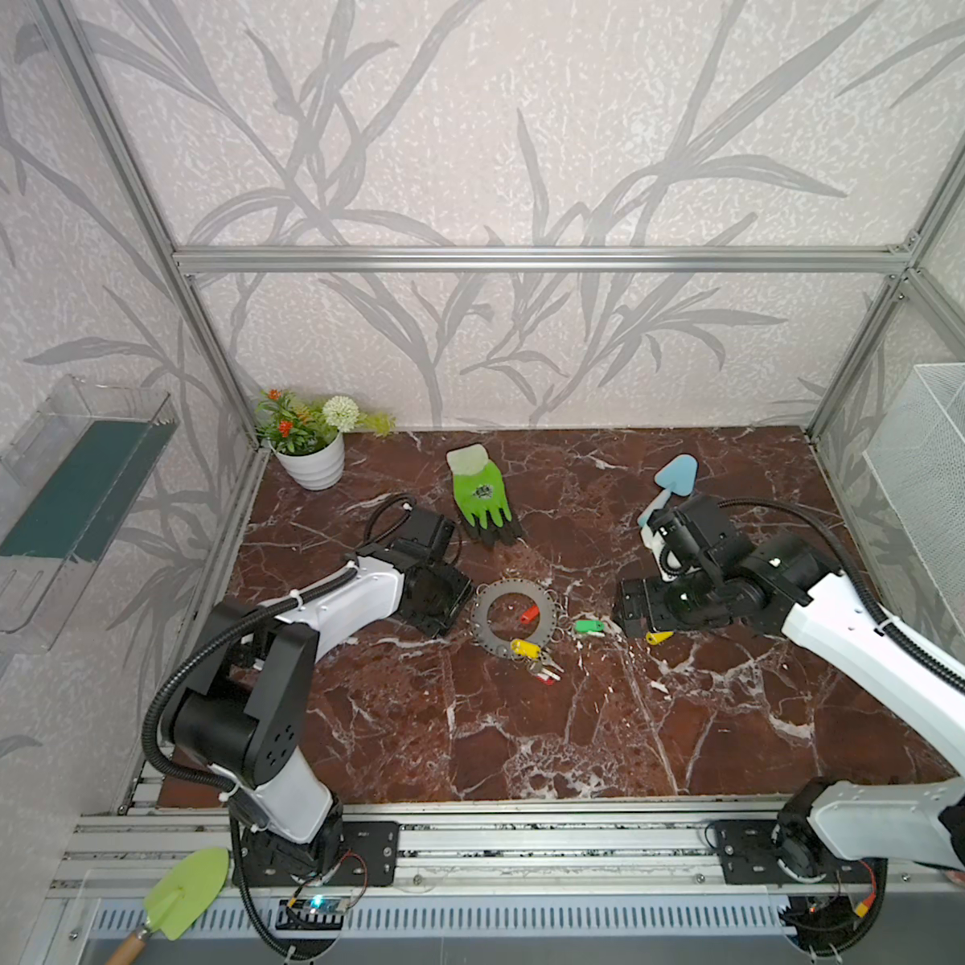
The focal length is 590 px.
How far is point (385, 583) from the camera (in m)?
0.633
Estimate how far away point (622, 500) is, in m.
1.120
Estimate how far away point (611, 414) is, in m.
1.247
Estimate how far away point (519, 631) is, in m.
0.950
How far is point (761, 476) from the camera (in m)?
1.164
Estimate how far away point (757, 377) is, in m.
1.180
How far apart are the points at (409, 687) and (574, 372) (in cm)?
66.0
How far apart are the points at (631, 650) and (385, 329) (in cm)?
70.4
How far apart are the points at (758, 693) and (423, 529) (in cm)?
56.3
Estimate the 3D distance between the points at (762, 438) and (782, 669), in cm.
50.2
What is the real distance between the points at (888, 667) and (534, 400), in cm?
85.4
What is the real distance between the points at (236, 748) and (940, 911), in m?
0.832
